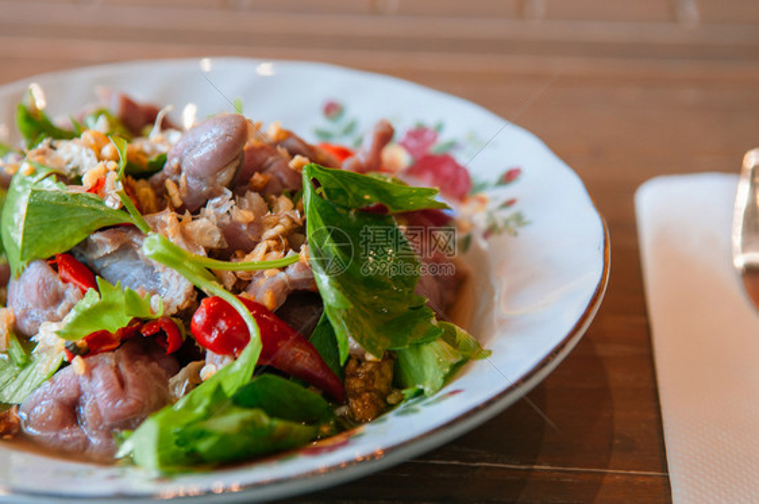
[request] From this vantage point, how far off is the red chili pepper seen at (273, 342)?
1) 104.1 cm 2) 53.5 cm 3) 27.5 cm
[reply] 3
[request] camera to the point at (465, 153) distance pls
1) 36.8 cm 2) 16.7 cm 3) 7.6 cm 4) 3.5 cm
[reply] 1
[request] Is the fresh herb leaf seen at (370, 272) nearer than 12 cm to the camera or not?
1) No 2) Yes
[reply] 1
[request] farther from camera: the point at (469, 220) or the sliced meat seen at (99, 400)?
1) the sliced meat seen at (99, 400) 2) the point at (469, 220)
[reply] 2
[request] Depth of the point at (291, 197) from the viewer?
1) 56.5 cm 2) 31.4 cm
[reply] 2
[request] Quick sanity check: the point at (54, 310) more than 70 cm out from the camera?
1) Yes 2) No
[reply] 2
